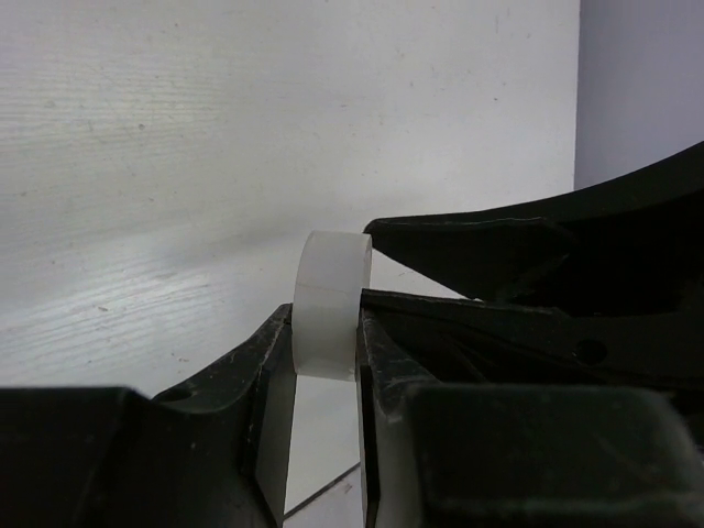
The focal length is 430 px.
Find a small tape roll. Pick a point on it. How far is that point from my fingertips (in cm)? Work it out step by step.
Where the fingertips would meet: at (328, 316), depth: about 14.9 cm
Small tape roll: at (336, 259), depth: about 13.9 cm
Ahead = object depth - fingertip depth = 13.9 - 14.9 = -1.0 cm
Right of the fingertips: about 0.3 cm
Down from the fingertips: about -2.0 cm
Distance = sqrt(ahead^2 + right^2 + down^2) = sqrt((-1.0)^2 + 0.3^2 + (-2.0)^2) = 2.3 cm
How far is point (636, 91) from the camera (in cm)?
54.7
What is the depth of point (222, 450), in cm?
6.0
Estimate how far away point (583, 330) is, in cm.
12.0
